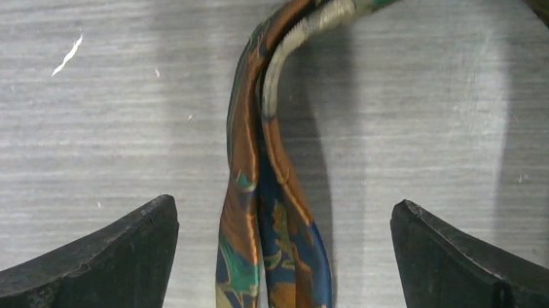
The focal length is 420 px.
[request] How far left/right must the TCP travel to sit in line with the fabric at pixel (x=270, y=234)? Measure in mm. Leave out the unit. Use signs: + is right.
[reply] -7
[request] What is the forward (approach-axis) distance from the jaw tips to the fabric? Measure in mm. Leave out the unit.
[reply] 19
